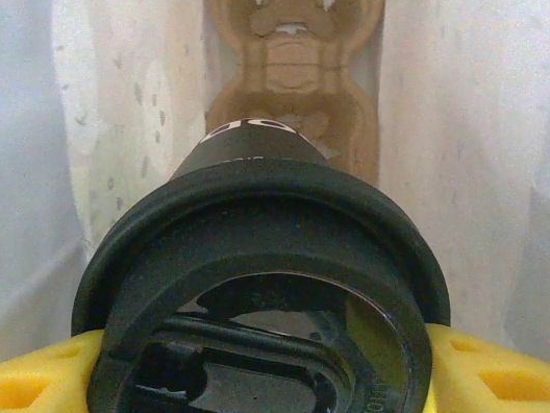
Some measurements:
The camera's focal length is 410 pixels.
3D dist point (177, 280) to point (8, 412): 3 centimeters
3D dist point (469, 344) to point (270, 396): 4 centimeters
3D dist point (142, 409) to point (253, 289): 3 centimeters
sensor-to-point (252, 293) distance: 7 centimeters
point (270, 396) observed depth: 8 centimeters
